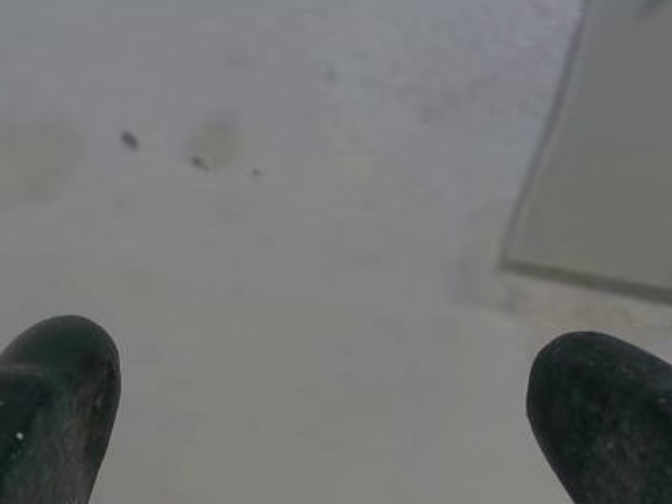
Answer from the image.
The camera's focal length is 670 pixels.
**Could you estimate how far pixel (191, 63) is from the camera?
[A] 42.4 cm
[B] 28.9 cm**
B

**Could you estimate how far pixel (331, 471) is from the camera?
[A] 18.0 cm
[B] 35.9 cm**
B

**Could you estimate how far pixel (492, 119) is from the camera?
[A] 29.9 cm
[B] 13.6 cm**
A

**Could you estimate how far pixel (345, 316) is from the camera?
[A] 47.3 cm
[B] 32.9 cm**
B

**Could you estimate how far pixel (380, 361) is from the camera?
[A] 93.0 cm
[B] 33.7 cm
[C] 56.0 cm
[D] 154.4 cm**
B

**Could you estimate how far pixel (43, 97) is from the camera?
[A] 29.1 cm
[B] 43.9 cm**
A

